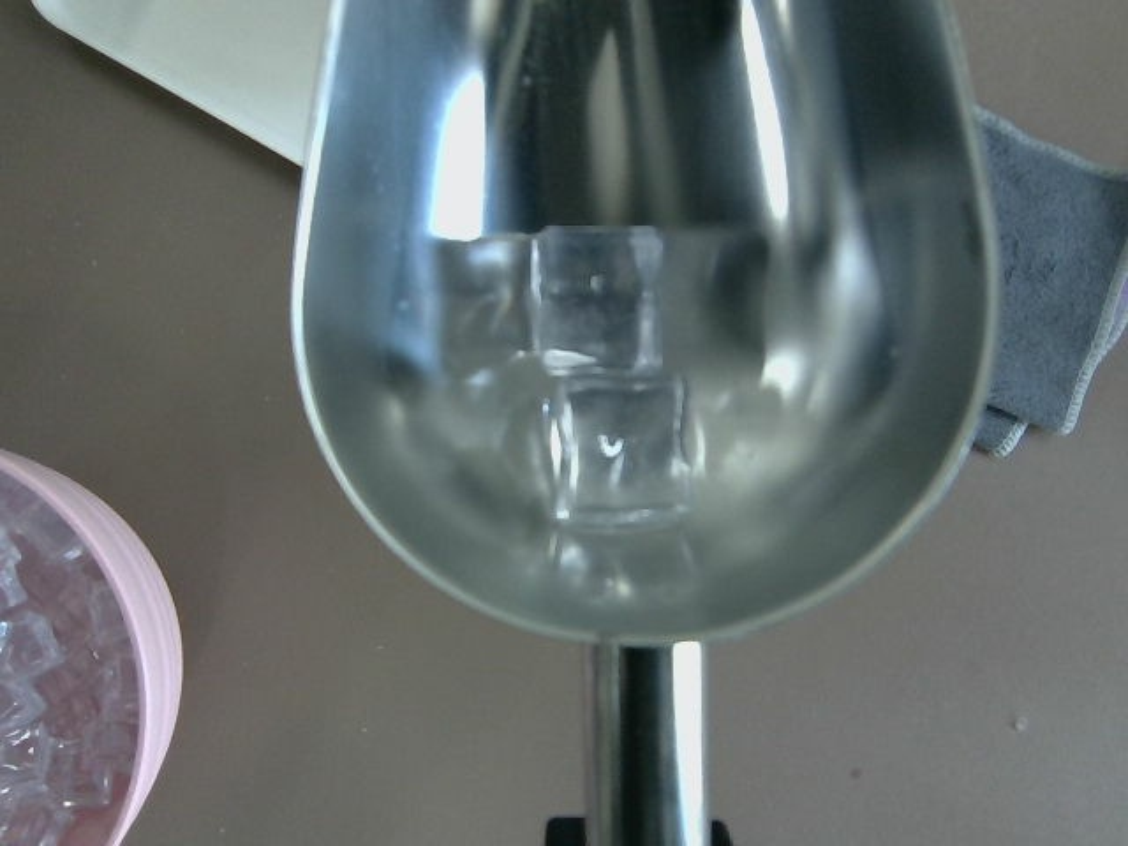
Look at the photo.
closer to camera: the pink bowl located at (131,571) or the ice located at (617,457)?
The ice.

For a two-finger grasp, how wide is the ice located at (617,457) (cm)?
Roughly 1.7cm.

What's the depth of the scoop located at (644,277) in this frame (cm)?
Roughly 11.1cm.

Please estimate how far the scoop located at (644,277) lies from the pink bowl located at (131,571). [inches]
Roughly 10.4in.

